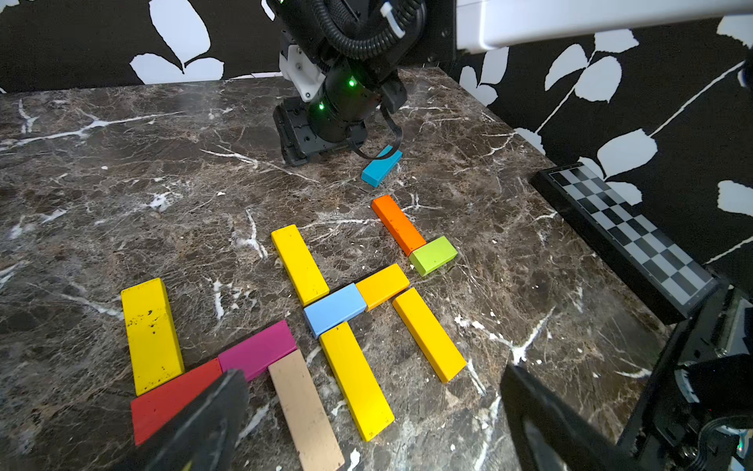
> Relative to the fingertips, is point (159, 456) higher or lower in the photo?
Lower.
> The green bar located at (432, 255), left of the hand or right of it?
Right.
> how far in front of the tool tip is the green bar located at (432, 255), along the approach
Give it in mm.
About 227 mm.
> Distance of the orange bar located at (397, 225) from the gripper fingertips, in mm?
About 271 mm.
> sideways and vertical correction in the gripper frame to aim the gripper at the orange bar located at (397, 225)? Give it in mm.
37 mm right; 70 mm down.
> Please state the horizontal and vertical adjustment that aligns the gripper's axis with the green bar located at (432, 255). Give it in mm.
81 mm right; 95 mm down.
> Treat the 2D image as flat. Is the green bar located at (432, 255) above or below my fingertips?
Above.
